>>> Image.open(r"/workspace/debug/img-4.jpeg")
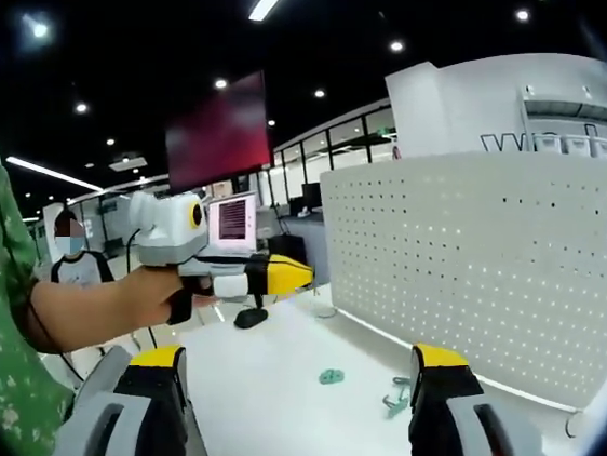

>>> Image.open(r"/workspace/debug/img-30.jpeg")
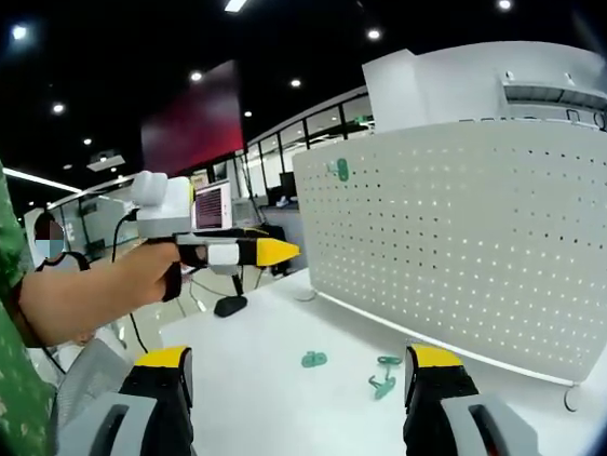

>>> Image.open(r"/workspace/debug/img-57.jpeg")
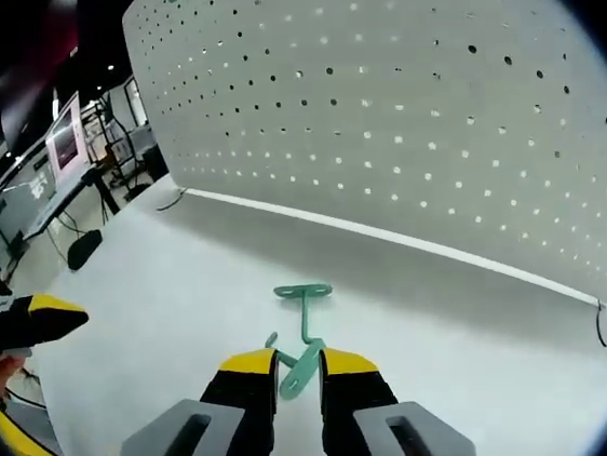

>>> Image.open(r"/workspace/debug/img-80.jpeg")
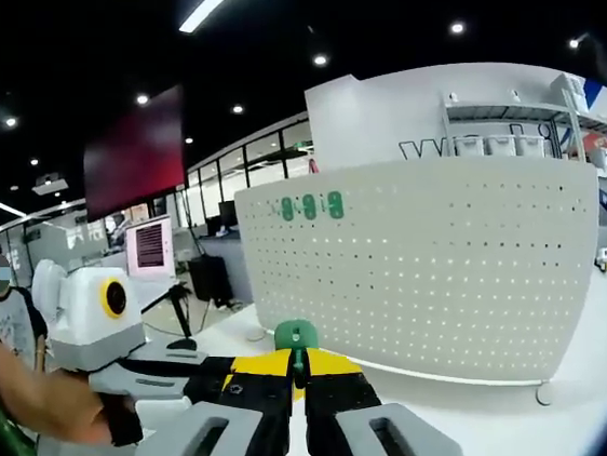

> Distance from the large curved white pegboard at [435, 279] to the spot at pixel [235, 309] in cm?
roughly 236.9 cm
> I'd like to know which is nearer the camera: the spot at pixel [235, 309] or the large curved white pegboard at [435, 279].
That's the large curved white pegboard at [435, 279].
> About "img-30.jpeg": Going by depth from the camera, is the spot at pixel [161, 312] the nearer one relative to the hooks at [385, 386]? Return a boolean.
false
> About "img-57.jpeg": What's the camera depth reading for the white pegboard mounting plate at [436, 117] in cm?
Somewhere near 12.3 cm.
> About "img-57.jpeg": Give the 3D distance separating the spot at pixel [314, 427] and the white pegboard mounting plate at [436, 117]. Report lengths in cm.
roughly 21.6 cm
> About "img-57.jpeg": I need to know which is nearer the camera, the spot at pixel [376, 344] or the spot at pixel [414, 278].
It looks like the spot at pixel [376, 344] is nearer.
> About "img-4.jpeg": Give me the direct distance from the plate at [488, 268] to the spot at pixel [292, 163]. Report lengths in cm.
approx 544.7 cm
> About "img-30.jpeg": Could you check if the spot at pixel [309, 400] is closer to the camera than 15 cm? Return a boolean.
false
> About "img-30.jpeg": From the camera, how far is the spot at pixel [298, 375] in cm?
Around 33.0 cm.
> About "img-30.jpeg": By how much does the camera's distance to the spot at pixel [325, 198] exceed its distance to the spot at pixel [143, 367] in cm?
Roughly 42.5 cm.
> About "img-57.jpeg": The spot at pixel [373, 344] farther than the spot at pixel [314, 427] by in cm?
3.9 cm farther.
